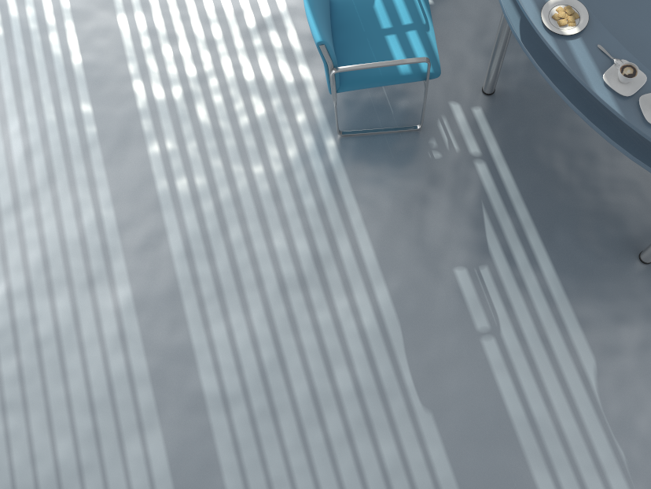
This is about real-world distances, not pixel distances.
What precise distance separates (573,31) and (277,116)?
147cm

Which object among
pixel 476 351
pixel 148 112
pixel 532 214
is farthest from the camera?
pixel 148 112

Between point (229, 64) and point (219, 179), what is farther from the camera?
point (229, 64)

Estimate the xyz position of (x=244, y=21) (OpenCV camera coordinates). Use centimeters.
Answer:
(-41, -113, 355)

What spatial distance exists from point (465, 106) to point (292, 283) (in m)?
1.18

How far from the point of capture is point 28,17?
364cm

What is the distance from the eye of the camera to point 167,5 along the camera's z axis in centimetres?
361

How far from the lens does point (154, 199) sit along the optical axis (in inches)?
127

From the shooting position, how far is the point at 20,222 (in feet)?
10.6

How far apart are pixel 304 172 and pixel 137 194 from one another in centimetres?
78

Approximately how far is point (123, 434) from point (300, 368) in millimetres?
767

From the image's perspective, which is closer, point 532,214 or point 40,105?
point 532,214

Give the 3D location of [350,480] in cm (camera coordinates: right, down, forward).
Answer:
(10, 93, 274)

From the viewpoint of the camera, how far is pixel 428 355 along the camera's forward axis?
289 cm

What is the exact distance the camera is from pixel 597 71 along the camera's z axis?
90.0 inches

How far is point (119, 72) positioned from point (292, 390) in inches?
71.3

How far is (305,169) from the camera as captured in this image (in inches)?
127

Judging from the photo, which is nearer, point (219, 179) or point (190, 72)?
point (219, 179)

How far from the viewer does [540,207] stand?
10.1 ft

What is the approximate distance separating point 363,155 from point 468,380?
1123mm

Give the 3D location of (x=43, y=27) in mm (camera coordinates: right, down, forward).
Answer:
(-1448, -1111, 3612)

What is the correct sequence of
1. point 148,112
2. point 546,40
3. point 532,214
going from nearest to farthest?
point 546,40
point 532,214
point 148,112

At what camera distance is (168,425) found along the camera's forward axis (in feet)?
9.39
